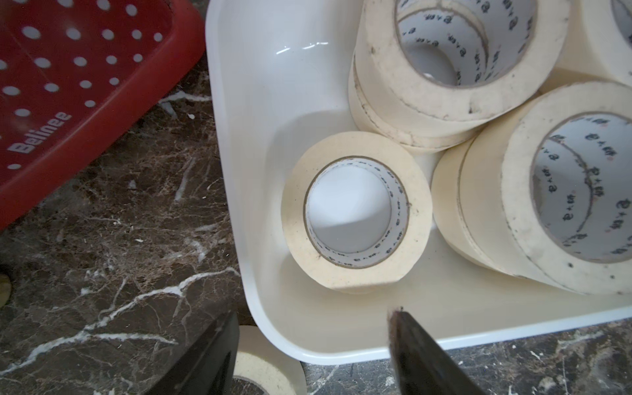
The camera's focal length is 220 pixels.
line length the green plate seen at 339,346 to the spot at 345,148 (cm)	No green plate visible
single roll in view	Yes
the spot at 489,301 depth (cm)	15.5
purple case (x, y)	Not in view
the spot at 290,210 → the spot at 405,297 length (cm)	11.2
